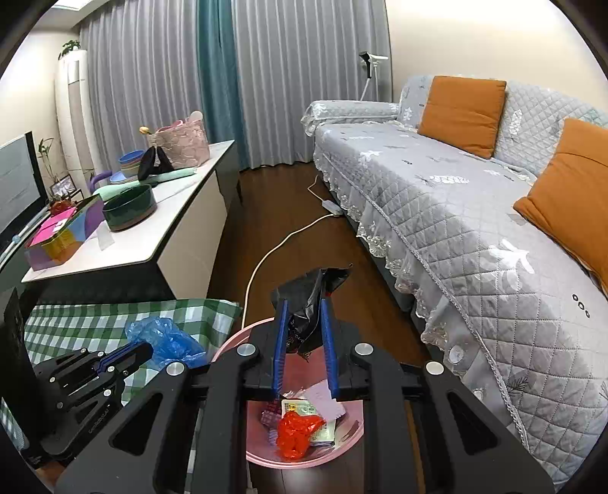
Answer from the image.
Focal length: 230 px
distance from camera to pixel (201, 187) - 0.623 m
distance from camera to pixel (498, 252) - 0.263 m
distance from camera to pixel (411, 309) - 0.607 m
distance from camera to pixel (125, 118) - 1.460 m
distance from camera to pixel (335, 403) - 0.400 m
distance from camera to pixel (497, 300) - 0.252 m
